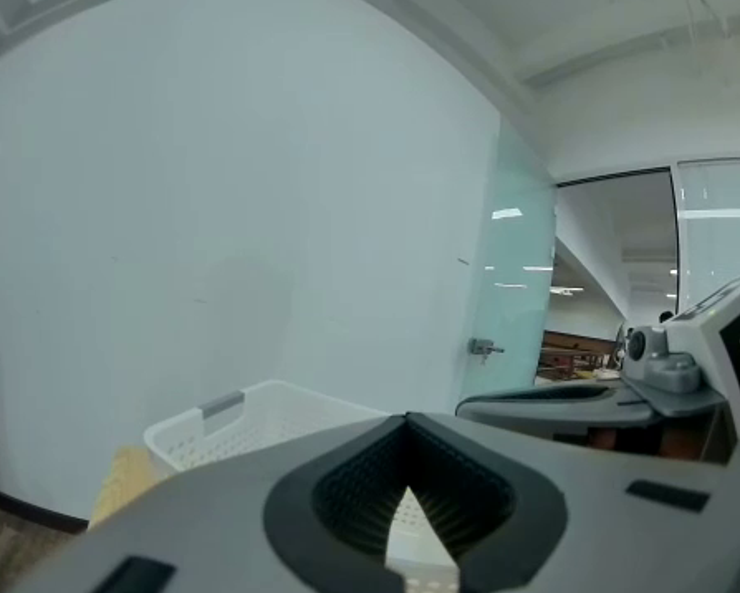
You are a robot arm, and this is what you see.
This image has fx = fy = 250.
- distance pixel x=353, y=65 to pixel x=515, y=305 (cm): 155.1
- basket position in the image: x=232, y=424
